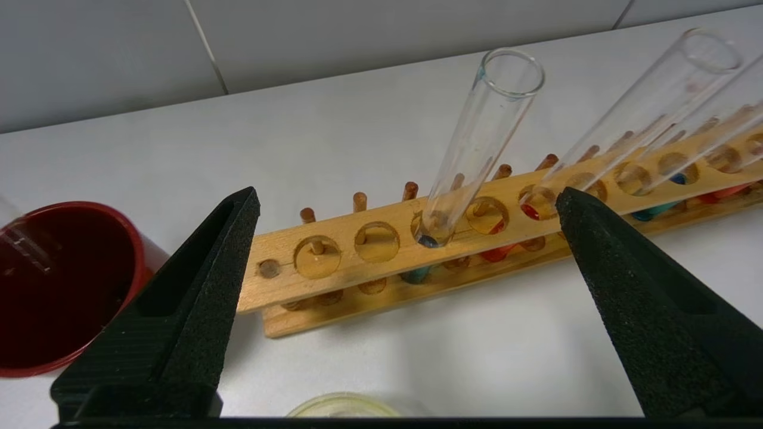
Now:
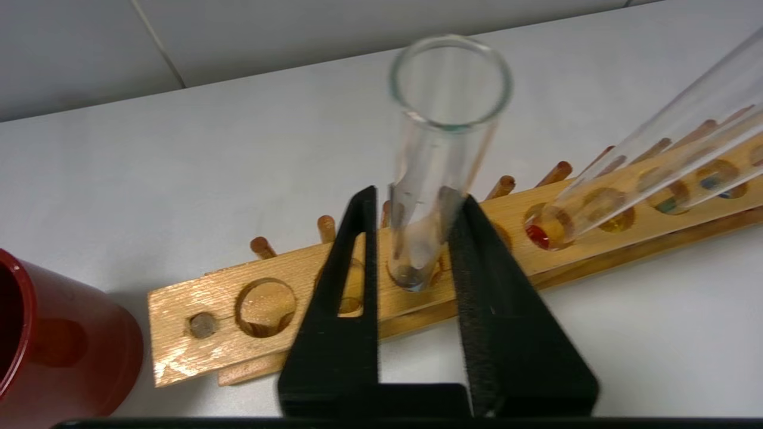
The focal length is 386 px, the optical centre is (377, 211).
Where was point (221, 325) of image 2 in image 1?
[283, 269]
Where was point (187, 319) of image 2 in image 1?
[257, 264]
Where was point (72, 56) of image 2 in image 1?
[140, 65]
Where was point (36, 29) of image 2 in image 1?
[116, 43]
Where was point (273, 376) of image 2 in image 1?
[310, 332]
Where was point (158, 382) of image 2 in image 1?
[238, 308]
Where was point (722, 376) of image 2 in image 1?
hidden
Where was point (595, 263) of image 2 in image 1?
hidden
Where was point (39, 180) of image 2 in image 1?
[107, 169]
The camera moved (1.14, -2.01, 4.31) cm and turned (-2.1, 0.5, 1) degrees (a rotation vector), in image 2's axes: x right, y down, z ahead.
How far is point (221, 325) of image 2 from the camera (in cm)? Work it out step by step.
In image 1: (283, 269)
Lens distortion: small
Without the rotation = (283, 269) rotated by (2.1, -0.5, -1) degrees = (281, 256)
Shift in y = 256 - 325 = -69 px
Pixels from centre = 256 - 211 = 45 px
Depth = (focal length * move down - pixels from centre * move ahead) / shift = (386 * (-2.01) - 45 * 4.31) / (-69) = (-775.86 - 193.95) / (-69) = -969.81 / (-69) = 14.1 cm
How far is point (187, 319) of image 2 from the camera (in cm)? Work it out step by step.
In image 1: (257, 264)
Lens distortion: small
Without the rotation = (257, 264) rotated by (2.1, -0.5, -1) degrees = (255, 252)
Shift in x = 255 - 187 = 68 px
Pixels from centre = 255 - 377 = -122 px
Depth = (focal length * move right - pixels from centre * move ahead) / shift = (386 * 1.14 - (-122) * 4.31) / 68 = (440.04 - (-525.82)) / 68 = 965.86 / 68 = 14.2 cm
